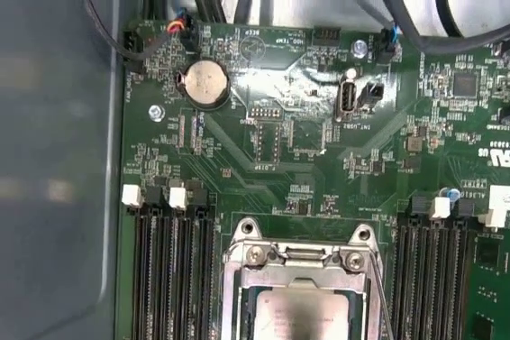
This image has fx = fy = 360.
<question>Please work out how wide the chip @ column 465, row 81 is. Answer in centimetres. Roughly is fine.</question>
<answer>1 cm.</answer>
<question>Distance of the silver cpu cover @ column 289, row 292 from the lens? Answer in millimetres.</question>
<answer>165 mm.</answer>
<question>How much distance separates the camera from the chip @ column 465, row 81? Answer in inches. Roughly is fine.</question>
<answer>7 in.</answer>
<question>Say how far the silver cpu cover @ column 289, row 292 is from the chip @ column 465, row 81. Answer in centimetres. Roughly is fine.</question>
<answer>13 cm.</answer>
